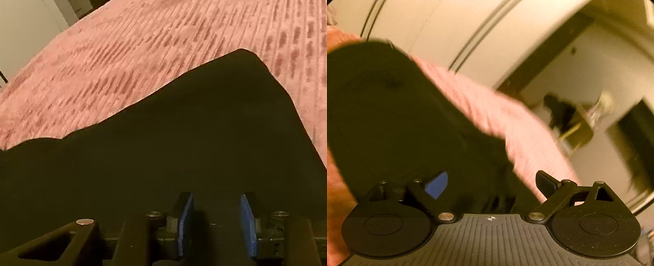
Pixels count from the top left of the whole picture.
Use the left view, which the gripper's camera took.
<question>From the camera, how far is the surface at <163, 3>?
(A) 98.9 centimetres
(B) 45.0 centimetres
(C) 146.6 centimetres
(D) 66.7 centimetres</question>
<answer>B</answer>
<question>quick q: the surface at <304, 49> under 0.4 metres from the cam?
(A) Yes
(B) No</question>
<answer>A</answer>
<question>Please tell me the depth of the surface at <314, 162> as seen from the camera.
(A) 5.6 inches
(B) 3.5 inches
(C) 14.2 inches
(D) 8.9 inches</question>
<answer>A</answer>
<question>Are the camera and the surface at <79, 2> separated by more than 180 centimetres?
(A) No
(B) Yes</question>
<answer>B</answer>
